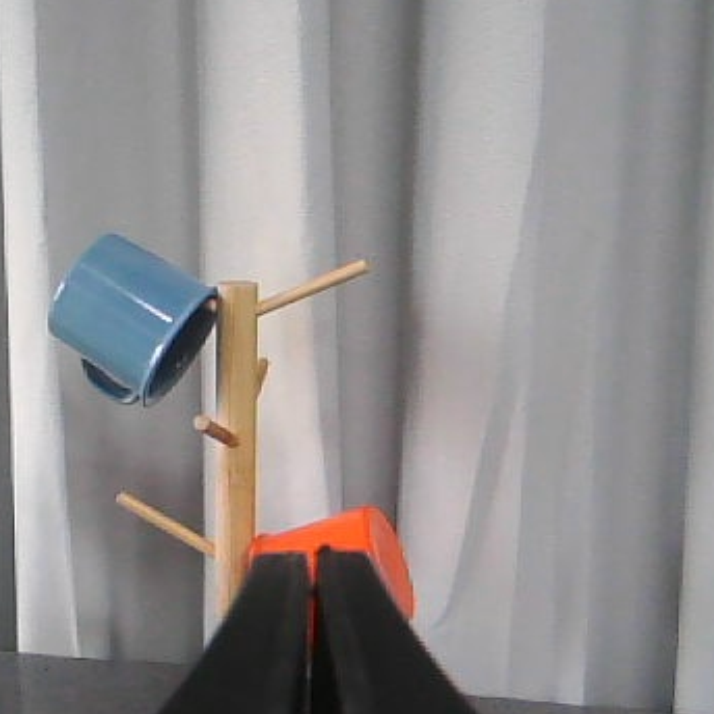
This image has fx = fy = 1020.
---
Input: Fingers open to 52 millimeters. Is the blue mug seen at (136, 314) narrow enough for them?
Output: No
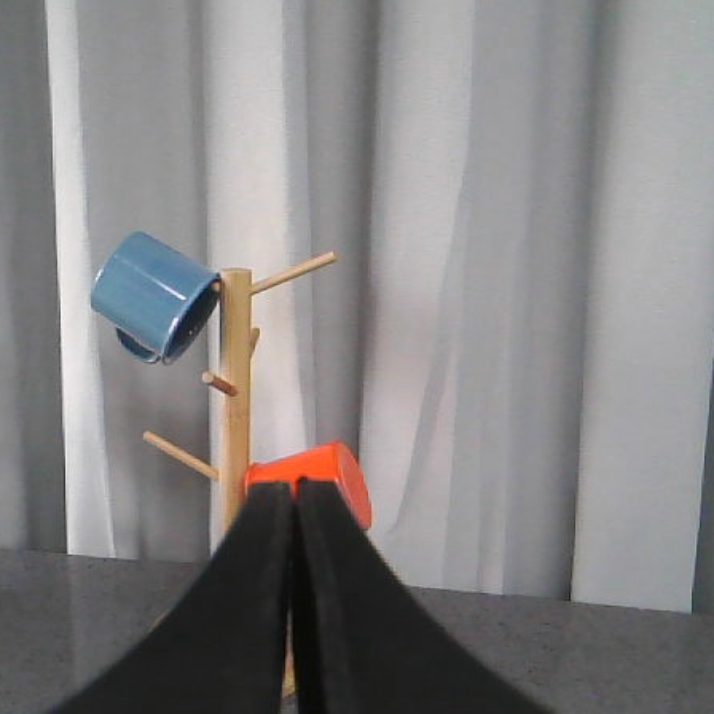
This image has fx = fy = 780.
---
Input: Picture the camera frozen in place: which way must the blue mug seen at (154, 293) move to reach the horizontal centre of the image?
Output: right
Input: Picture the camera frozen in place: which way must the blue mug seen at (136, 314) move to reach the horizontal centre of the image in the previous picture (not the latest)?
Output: right
